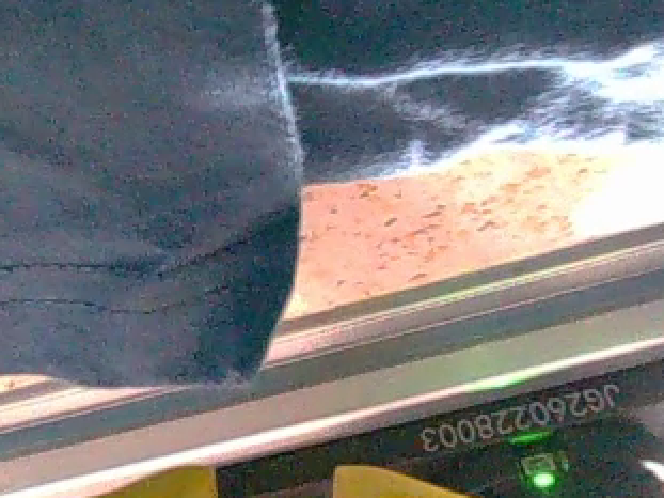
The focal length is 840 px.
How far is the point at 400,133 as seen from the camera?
11.8 centimetres

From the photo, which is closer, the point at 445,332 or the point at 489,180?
the point at 489,180

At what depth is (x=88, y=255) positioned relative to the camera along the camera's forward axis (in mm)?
132

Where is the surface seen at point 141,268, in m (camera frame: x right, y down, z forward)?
(-0.031, 0.003, 0.134)

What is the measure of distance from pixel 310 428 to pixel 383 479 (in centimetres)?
11.8

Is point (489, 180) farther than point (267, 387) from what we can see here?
No

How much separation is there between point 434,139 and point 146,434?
114 millimetres

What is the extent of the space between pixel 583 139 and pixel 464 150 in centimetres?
1.7

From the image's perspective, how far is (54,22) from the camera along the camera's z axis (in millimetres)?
99

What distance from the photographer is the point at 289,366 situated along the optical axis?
19.8 cm

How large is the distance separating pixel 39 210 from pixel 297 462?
0.371 ft

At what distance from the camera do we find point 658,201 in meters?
0.159

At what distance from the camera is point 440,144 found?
0.119 metres

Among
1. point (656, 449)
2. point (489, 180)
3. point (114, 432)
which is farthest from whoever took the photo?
point (656, 449)

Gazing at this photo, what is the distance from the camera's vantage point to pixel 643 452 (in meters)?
0.214

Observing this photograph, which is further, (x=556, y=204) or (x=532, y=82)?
(x=556, y=204)

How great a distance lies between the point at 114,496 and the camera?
8.2cm

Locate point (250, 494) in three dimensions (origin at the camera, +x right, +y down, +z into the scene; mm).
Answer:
(-21, 62, 214)

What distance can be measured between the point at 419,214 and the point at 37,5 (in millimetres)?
76

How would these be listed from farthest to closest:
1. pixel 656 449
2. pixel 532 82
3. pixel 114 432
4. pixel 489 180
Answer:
pixel 656 449 → pixel 114 432 → pixel 489 180 → pixel 532 82

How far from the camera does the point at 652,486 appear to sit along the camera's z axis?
0.210 m

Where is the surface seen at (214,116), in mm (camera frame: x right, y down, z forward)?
(-16, -18, 112)

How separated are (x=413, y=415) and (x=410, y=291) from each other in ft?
0.137
